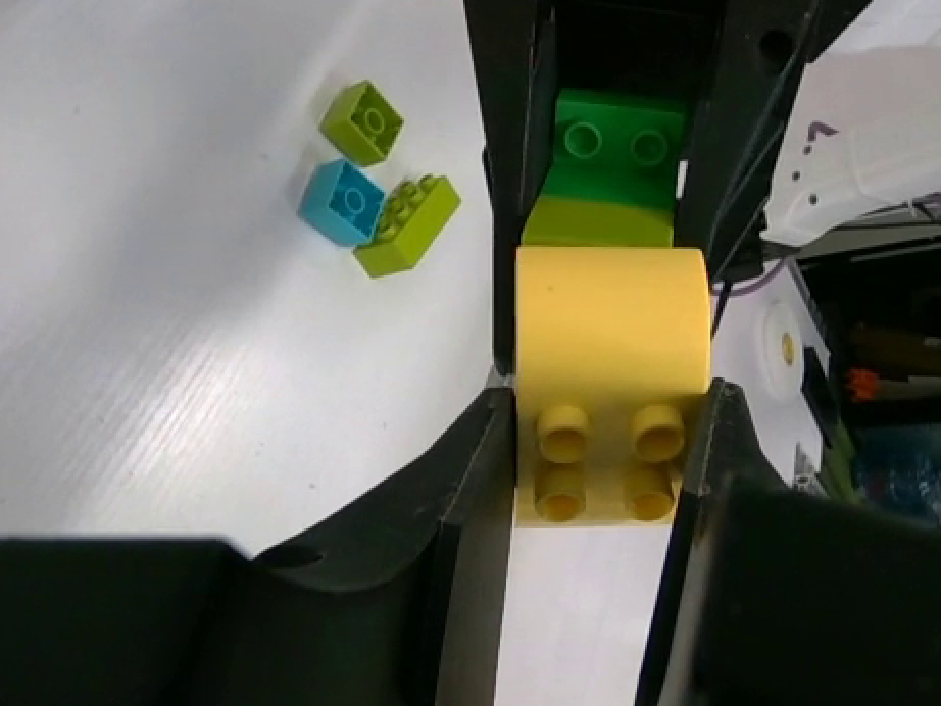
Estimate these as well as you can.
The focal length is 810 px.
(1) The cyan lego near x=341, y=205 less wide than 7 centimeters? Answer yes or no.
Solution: Yes
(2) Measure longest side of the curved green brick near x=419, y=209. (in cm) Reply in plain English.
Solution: I'd say 6.7 centimeters.
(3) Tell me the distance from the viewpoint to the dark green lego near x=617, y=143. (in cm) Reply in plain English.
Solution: Roughly 19.4 centimeters.
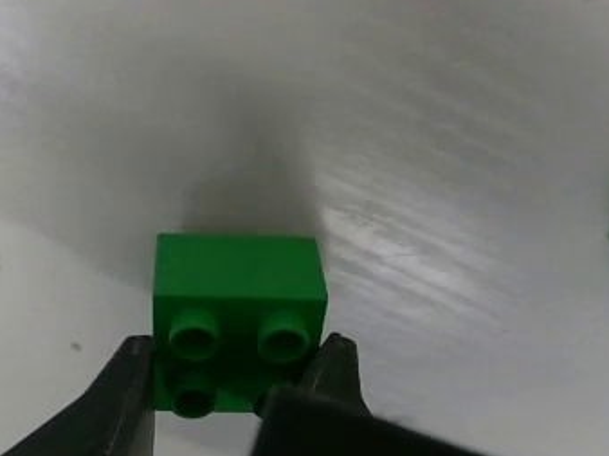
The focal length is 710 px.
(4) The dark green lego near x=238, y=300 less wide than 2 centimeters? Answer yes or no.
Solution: No
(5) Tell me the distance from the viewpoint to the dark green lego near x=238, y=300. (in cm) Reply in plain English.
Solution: Roughly 13.0 centimeters.
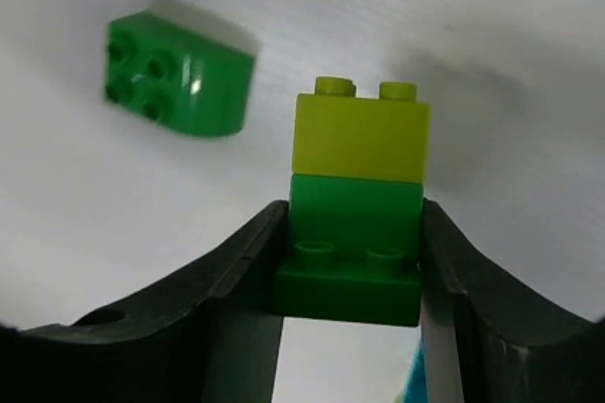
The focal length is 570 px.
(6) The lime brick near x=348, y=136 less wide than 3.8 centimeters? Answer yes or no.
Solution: Yes
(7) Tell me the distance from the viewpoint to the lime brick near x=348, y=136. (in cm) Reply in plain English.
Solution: Roughly 12.9 centimeters.
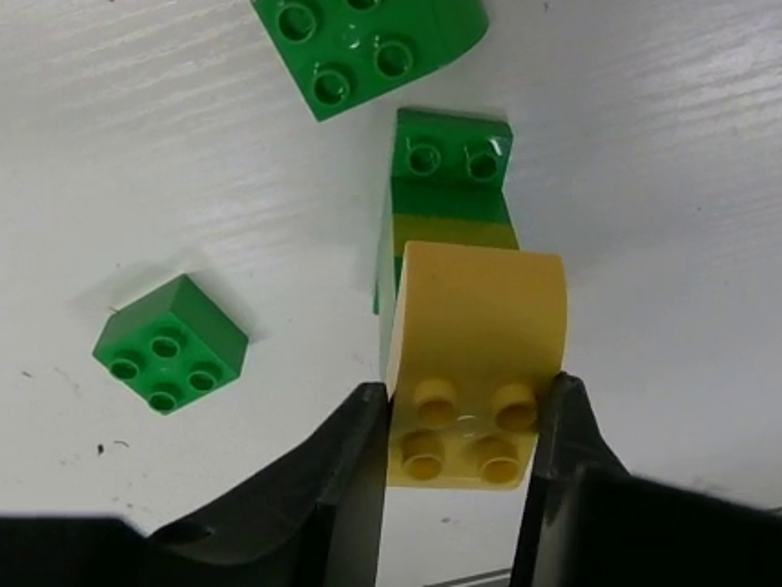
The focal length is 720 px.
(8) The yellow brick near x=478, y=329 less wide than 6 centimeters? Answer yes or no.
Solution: Yes
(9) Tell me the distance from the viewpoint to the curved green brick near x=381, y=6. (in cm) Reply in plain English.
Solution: Roughly 15.8 centimeters.
